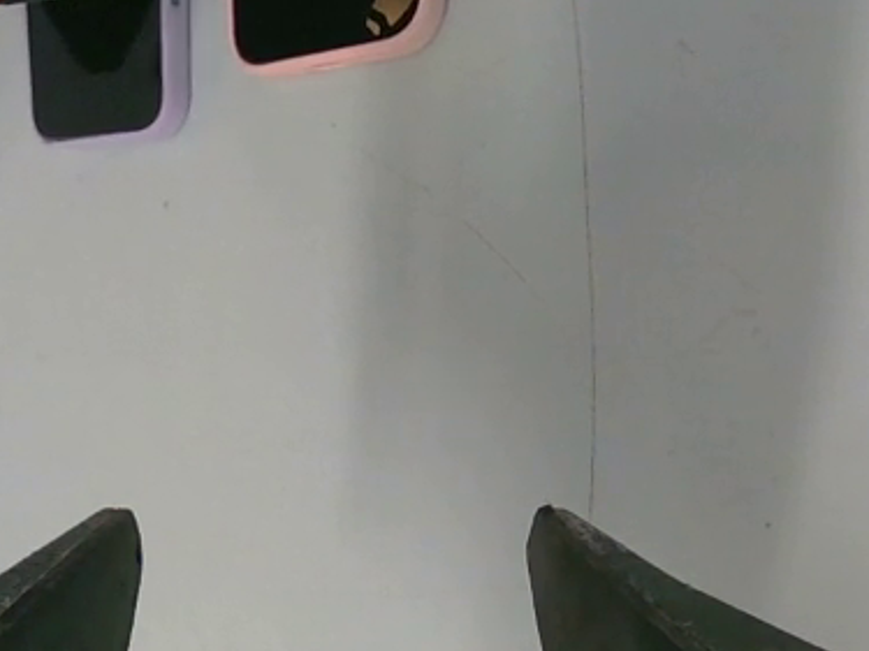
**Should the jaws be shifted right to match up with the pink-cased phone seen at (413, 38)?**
Yes

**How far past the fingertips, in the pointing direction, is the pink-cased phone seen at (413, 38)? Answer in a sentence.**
The approach depth from the fingertips to the pink-cased phone seen at (413, 38) is about 16.8 cm.

